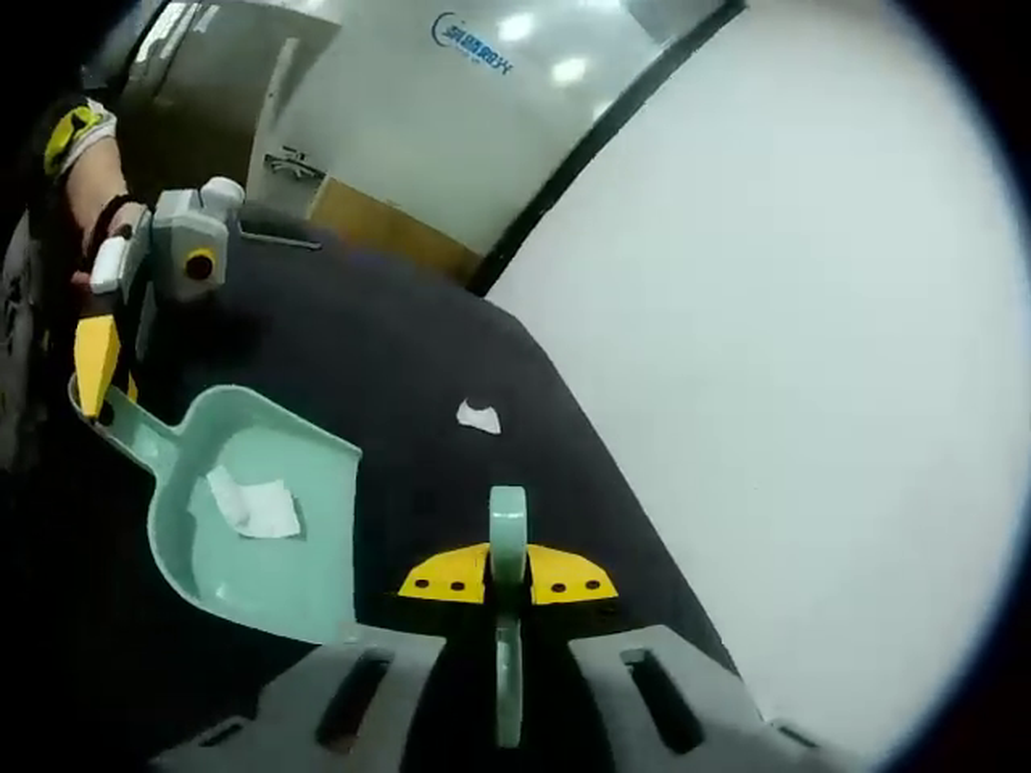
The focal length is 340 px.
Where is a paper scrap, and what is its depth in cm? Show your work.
Location: (479, 419)
Opposite edges: (458, 411), (499, 422)
Span in pixels = sqrt((499 - 458)^2 + (422 - 411)^2) = 42 px
True span ≈ 5.2 cm
Distance = focal length * true span / span in pixels = 340 * 5.2 / 42 = 42.1 cm
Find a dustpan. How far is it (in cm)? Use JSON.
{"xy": [258, 580], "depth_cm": 13.0}
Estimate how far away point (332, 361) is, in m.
0.300
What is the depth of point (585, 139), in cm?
76.9
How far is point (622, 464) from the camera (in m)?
0.542
